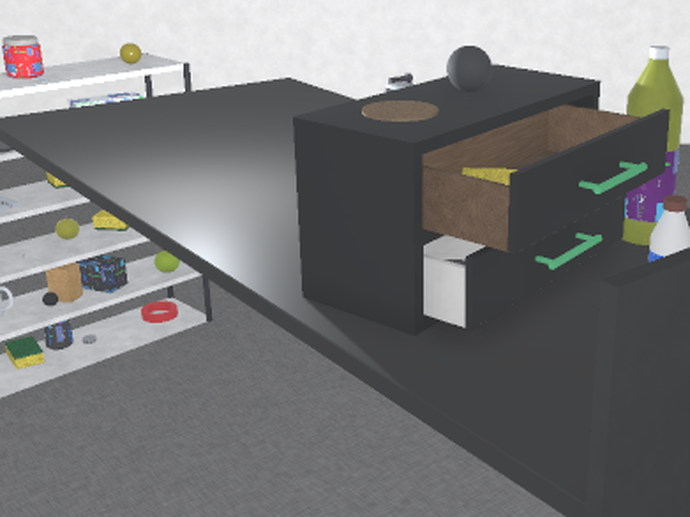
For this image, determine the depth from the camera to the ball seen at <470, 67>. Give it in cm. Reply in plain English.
From the viewpoint of this photo, the ball seen at <470, 67> is 139 cm away.
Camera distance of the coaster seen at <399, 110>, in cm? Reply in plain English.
In this image, the depth of the coaster seen at <399, 110> is roughly 132 cm.
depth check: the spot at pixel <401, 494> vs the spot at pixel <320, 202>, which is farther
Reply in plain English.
Looking at the spot at pixel <401, 494> and the spot at pixel <320, 202>, the one further back is the spot at pixel <401, 494>.
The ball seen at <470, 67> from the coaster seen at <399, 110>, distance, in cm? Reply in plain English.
The straight-line distance between the ball seen at <470, 67> and the coaster seen at <399, 110> is 15 cm.
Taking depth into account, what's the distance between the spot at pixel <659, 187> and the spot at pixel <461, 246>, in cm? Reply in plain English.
The straight-line distance between the spot at pixel <659, 187> and the spot at pixel <461, 246> is 33 cm.
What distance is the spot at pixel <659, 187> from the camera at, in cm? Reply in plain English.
The spot at pixel <659, 187> appears at a camera distance of 150 cm.
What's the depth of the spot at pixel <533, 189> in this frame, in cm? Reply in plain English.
The distance from the camera to the spot at pixel <533, 189> is 116 cm.
